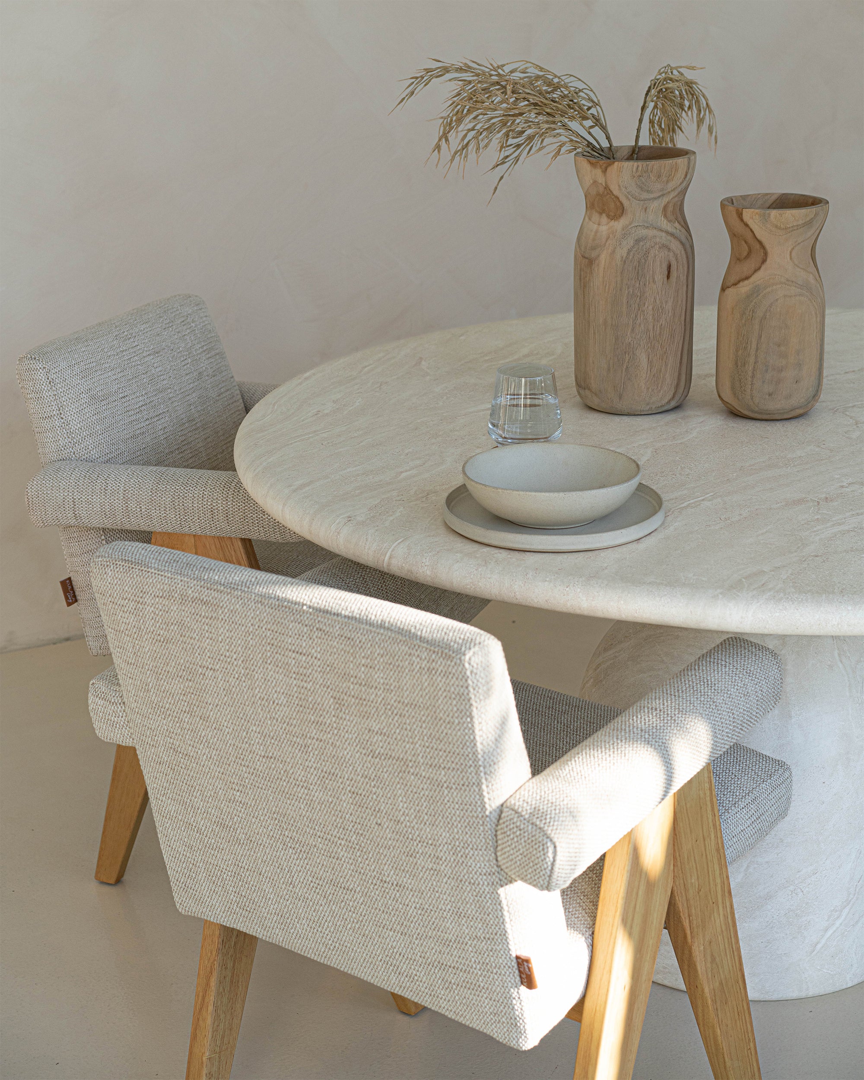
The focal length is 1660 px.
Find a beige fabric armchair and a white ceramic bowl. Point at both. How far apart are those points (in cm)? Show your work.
Beige fabric armchair: at (161, 482), depth ≈ 235.0 cm
White ceramic bowl: at (551, 482), depth ≈ 195.2 cm
Gap across the image ≈ 52.2 cm
Depth gap = 235.0 - 195.2 = 39.8 cm
Total distance = sqrt(gap across the image^2 + depth gap^2) = sqrt(52.2^2 + 39.8^2) = 65.6 cm
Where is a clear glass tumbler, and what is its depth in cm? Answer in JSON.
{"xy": [525, 404], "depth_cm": 212.8}
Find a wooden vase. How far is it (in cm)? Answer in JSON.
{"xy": [634, 282], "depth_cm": 219.2}
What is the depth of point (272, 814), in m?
1.718
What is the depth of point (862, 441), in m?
2.119
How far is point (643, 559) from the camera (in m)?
1.809
